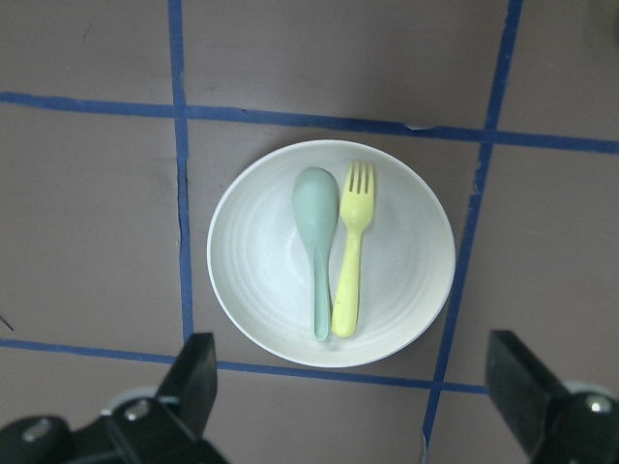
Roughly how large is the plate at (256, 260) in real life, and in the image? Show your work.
True size ≈ 19.5 cm
Edge pixels: (207, 253), (454, 253)
Apparent size = 454 − 207 = 247 px
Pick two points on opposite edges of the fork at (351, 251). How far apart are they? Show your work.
True size ≈ 15.2 cm
Edge pixels: (342, 337), (362, 162)
Apparent size = √((362 − 342)² + (337 − 162)²) = 176 px
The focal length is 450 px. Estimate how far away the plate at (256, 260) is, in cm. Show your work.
Depth = focal length × true size ÷ apparent size = 450 × 19.5 ÷ 247 = 35.5 cm
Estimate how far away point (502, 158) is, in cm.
34.9
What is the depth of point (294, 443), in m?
0.465
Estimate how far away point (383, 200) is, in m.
0.366
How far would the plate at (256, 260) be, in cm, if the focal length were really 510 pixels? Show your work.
Depth = focal length × true size ÷ apparent size = 510 × 19.5 ÷ 247 = 40.3 cm
